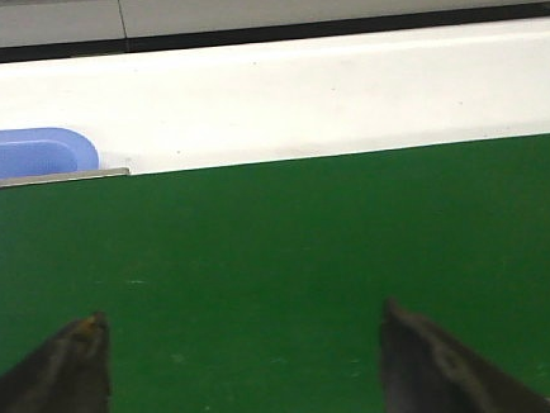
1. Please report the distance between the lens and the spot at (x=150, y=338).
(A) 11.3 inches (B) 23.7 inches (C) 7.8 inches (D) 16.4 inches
A
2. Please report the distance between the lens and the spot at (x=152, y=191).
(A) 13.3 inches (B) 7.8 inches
A
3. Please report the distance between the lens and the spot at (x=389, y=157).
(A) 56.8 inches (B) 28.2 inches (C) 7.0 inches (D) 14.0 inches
D
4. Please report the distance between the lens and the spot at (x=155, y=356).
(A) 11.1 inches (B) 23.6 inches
A
